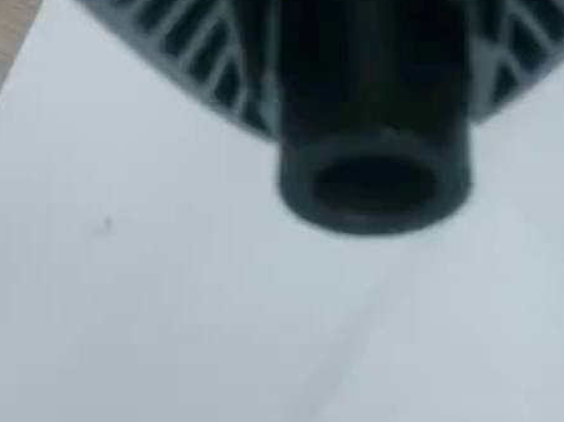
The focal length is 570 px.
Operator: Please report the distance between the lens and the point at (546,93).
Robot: That's 234 millimetres.
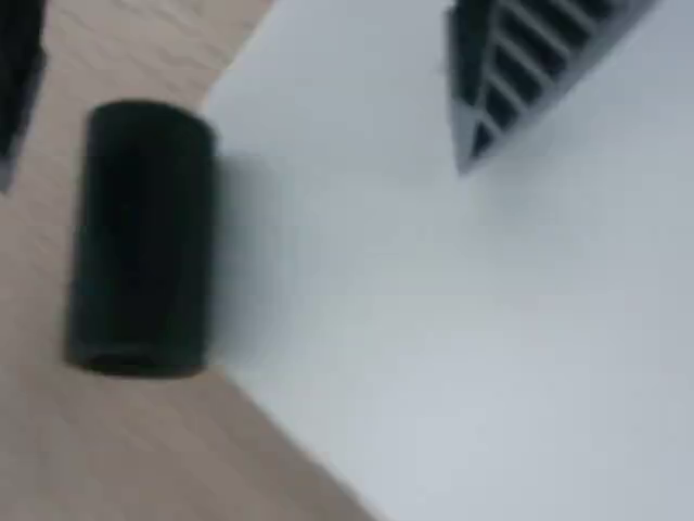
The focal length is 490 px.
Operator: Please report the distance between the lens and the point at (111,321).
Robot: That's 101 millimetres.
